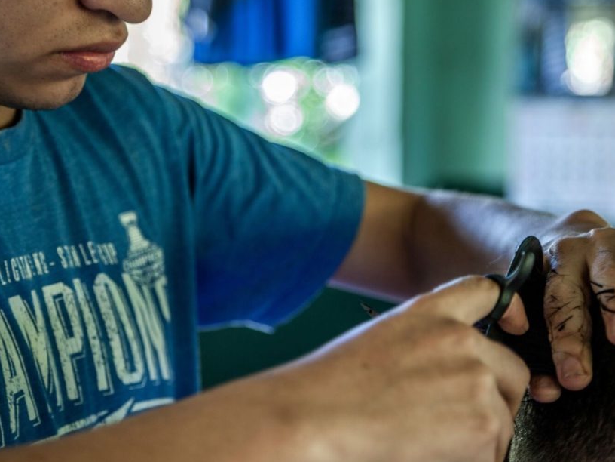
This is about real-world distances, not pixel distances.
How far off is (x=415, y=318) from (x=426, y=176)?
4565mm

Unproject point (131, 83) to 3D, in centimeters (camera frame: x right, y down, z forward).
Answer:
(-30, -25, 152)

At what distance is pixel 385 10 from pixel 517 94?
39.5 inches

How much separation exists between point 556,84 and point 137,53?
2478 millimetres

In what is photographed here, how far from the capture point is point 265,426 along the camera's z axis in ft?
2.29

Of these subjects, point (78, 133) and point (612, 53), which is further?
point (612, 53)

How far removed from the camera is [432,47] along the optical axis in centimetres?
527

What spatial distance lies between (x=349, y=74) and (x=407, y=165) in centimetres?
61

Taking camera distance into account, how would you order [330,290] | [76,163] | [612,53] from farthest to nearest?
[612,53] > [330,290] > [76,163]

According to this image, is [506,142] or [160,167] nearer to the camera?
[160,167]

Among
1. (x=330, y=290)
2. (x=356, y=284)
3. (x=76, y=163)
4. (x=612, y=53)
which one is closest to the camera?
(x=76, y=163)

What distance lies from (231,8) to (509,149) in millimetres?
2076

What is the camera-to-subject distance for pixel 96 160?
1.40 metres

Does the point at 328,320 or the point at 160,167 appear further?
the point at 328,320

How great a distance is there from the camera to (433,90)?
5.29m

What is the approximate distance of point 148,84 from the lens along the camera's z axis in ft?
5.09

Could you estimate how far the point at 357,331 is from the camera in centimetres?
76

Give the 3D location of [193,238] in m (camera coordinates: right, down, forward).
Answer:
(-0.20, 0.01, 1.52)

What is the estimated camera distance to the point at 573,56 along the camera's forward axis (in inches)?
202

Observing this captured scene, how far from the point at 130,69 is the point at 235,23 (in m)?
2.62

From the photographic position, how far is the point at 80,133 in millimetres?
1411

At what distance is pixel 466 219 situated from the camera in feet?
4.92

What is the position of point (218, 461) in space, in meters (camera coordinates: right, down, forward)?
(-0.07, 0.18, 0.69)
